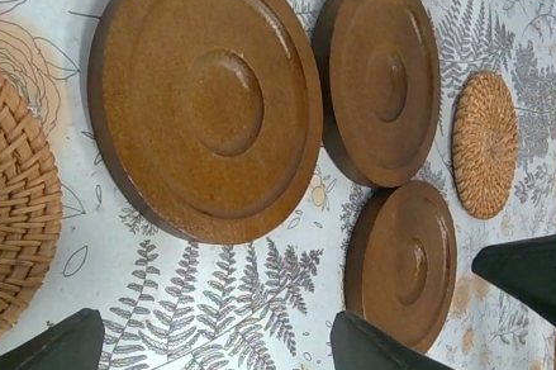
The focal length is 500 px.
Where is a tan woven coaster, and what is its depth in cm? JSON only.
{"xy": [484, 134], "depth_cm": 35.0}
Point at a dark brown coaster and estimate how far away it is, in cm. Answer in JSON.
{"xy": [374, 37], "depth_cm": 24.8}
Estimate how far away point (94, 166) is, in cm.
16.7
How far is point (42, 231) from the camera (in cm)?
15.0
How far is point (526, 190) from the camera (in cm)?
43.0
